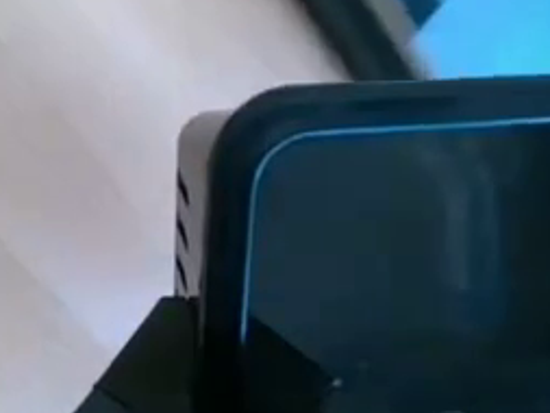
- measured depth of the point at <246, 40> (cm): 30.3
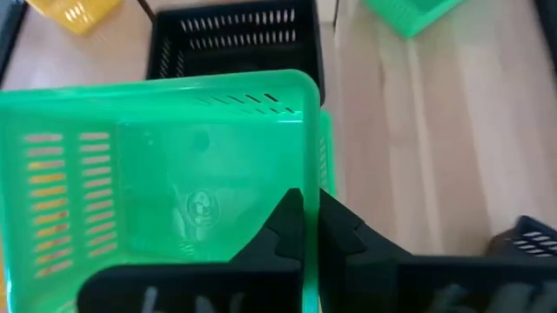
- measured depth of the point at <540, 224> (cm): 24.2
